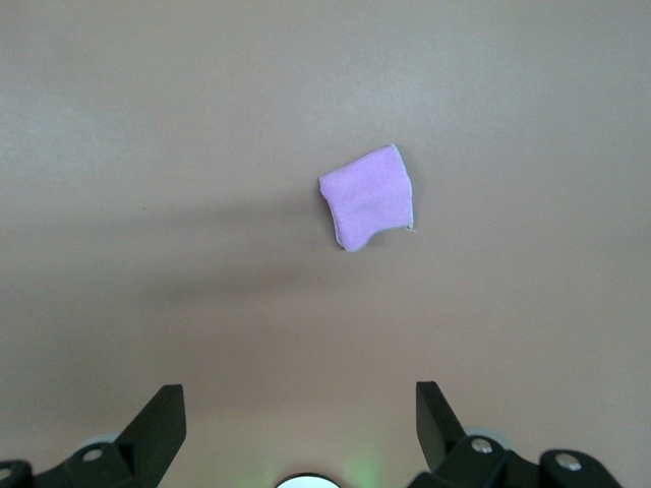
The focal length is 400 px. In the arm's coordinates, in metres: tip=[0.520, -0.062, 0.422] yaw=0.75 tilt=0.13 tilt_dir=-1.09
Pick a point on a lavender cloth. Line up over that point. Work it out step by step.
Lavender cloth: at (367, 193)
Spot straight below the gripper: (327, 217)
Error right in the image ≈ 0.057 m
Error up in the image ≈ 0.037 m
Image right, in the arm's axes = (cos(yaw), sin(yaw)) = (cos(0.75), sin(0.75)) = (0.732, 0.682)
Image up, in the arm's axes = (-sin(yaw), cos(yaw)) = (-0.682, 0.732)
Move = error right · image right + error up · image up = 0.057 · (0.732, 0.682) + 0.037 · (-0.682, 0.732) = (0.016, 0.066) m
Target = tip + move = (0.520, -0.062) + (0.016, 0.066) = (0.536, 0.004) m
Distance to move = √(0.016² + 0.066²) = 0.068 m
Lined up already (within 0.02 m)? 0.068 ≥ 0.02, so no
